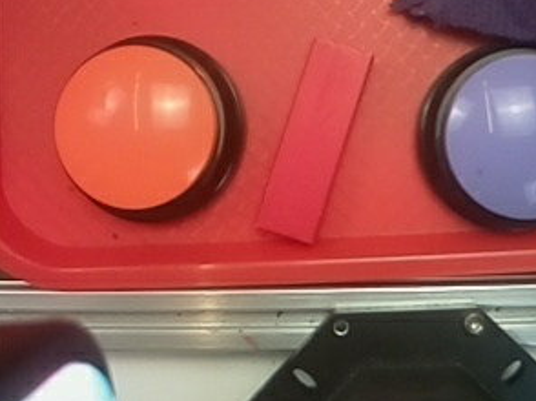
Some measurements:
A grasp on the orange button at (135, 124) requires a jaw opening of about 7.3 centimetres.
The photo places the orange button at (135, 124) at a depth of 26.0 centimetres.
